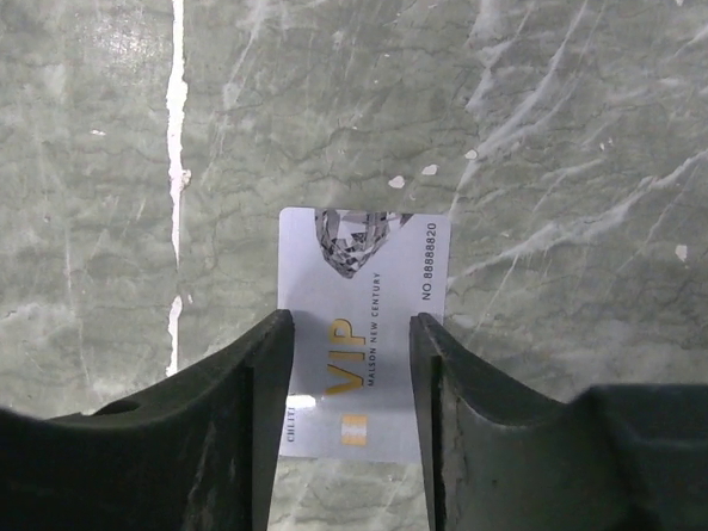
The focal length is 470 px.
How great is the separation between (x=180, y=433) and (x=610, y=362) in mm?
139

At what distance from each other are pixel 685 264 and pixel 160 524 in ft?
0.524

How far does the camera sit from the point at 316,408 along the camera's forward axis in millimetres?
160

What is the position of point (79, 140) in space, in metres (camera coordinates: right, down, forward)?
(-0.086, -0.039, 0.148)

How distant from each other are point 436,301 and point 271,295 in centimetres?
5.3

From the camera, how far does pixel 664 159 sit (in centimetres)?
14.1

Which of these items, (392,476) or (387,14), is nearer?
(387,14)

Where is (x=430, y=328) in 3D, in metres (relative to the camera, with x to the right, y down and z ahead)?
(0.021, 0.017, 0.126)

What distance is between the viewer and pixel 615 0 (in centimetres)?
13.4

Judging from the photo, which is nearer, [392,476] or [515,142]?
[515,142]

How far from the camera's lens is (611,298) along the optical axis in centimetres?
14.9

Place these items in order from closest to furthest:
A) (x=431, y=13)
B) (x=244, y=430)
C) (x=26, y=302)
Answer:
(x=244, y=430), (x=431, y=13), (x=26, y=302)

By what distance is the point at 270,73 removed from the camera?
0.142 meters

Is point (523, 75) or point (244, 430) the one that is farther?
point (523, 75)

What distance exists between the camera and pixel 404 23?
138 millimetres

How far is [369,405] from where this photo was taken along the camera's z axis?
15.9cm

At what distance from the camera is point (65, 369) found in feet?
0.530

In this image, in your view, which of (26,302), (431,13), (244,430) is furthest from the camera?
(26,302)

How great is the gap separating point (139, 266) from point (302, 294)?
0.177 ft

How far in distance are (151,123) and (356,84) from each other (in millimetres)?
65

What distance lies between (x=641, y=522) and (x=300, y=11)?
14.6cm

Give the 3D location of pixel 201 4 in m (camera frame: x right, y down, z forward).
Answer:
(-0.045, -0.078, 0.140)

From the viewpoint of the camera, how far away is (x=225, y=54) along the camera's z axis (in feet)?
0.465
